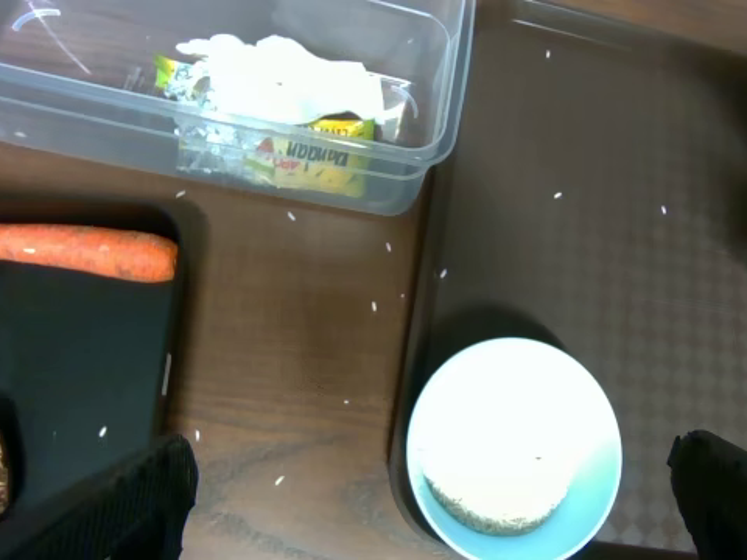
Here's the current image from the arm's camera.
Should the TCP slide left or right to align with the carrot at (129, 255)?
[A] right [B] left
[B]
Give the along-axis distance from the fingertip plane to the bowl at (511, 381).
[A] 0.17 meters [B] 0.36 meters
[A]
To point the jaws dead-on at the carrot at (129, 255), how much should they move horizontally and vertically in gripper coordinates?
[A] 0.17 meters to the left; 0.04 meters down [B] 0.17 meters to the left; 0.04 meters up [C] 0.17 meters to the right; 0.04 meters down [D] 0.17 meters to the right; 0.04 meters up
[A]
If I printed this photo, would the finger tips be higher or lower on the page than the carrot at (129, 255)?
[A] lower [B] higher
[A]
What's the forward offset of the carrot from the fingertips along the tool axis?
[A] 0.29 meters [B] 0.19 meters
[B]
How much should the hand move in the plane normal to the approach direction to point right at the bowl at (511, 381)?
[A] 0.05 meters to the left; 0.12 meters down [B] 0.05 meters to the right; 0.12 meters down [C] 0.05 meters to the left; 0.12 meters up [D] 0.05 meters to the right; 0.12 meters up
[B]
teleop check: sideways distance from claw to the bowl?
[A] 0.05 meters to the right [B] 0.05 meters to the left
[A]
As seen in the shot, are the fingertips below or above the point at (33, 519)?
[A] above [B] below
[A]
